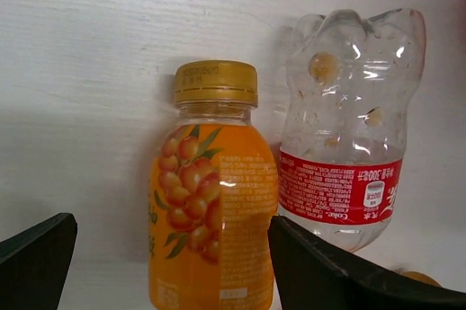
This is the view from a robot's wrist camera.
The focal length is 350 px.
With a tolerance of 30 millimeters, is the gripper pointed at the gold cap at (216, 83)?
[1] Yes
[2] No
[2]
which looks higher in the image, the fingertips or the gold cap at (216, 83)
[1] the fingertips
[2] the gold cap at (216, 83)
[2]
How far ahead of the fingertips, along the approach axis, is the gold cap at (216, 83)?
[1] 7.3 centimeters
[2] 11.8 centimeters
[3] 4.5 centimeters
[3]
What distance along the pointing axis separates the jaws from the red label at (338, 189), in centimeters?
2.0 centimeters
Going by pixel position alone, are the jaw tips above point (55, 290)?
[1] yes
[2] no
[1]
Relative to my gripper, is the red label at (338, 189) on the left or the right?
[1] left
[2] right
[2]
